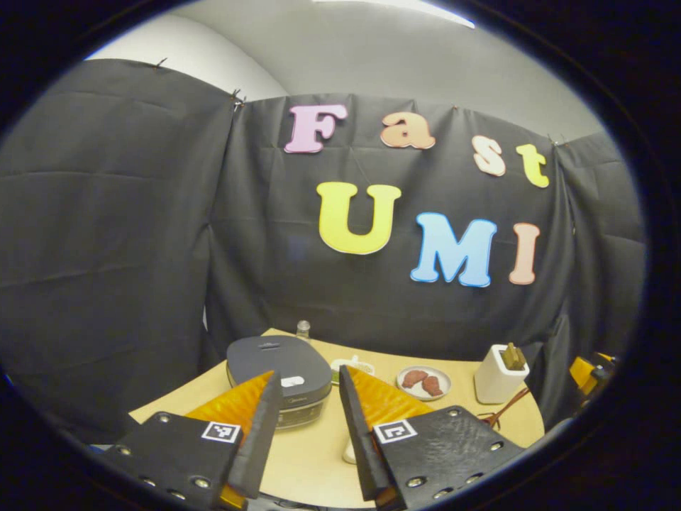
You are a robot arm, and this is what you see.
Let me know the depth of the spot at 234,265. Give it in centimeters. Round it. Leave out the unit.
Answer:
104
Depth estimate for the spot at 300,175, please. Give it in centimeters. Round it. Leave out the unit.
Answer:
101
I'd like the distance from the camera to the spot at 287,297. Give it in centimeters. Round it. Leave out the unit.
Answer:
104
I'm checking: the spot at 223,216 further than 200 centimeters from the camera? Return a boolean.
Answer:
false
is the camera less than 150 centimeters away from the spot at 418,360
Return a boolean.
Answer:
true
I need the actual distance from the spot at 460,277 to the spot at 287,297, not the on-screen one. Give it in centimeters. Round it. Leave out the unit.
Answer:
81
